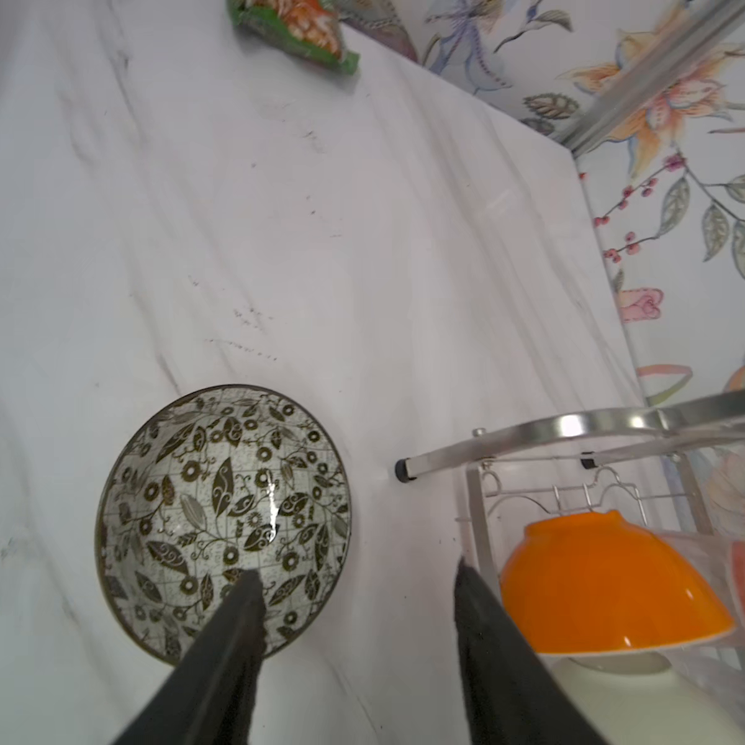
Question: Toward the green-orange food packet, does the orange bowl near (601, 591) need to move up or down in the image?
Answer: up

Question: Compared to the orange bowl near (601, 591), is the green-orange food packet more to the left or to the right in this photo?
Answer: left

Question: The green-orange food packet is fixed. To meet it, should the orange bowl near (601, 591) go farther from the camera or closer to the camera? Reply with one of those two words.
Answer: farther

